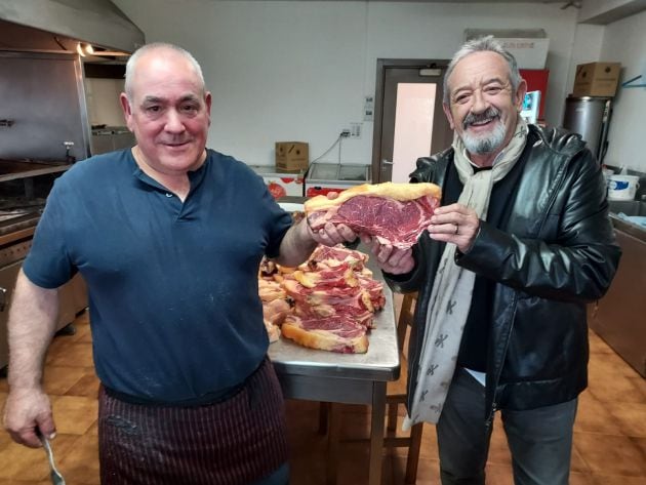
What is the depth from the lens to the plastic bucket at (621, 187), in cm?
392.4
